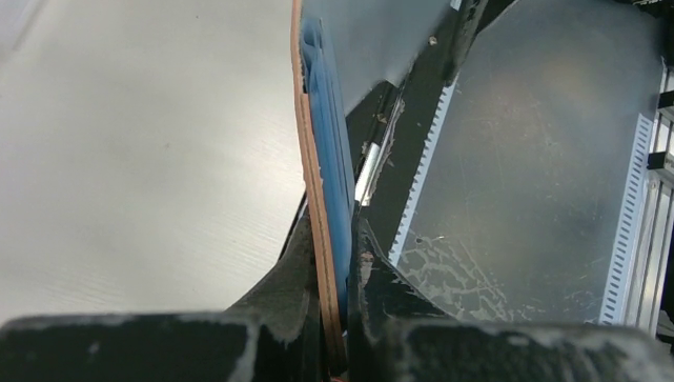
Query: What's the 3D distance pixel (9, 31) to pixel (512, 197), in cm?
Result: 56.0 centimetres
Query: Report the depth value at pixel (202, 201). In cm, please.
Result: 43.8 centimetres
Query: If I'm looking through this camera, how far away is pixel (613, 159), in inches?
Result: 26.6 inches
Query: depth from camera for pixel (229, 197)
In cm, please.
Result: 44.9 centimetres
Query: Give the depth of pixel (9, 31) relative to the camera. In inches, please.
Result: 14.1 inches
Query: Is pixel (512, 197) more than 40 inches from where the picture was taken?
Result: no
